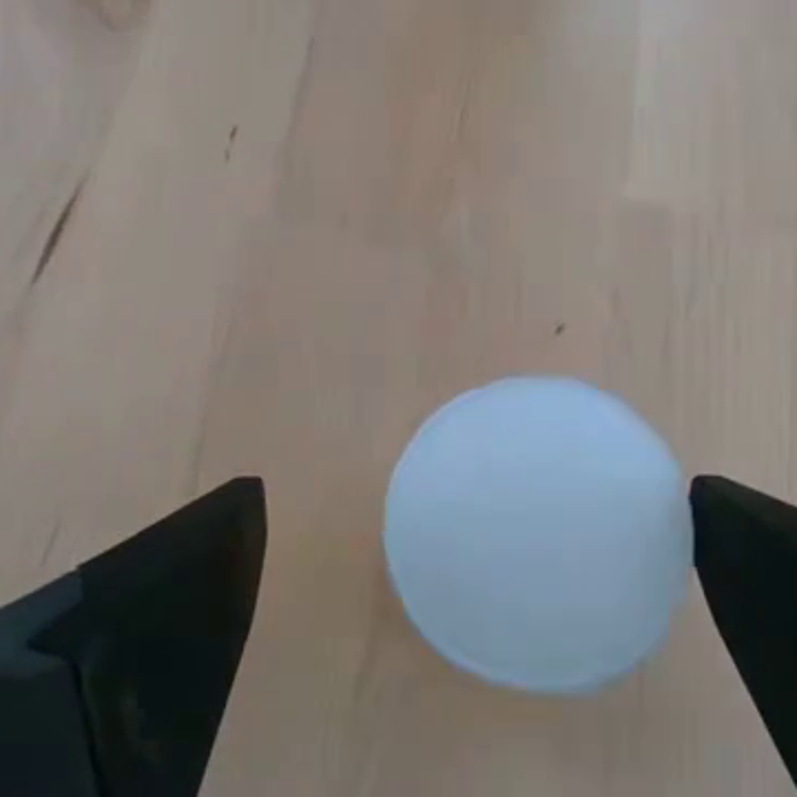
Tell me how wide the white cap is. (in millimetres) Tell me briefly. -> Width-wise, the white cap comes in at 44mm.
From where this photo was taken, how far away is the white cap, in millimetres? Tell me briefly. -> Measured from the camera, the white cap is 99mm away.
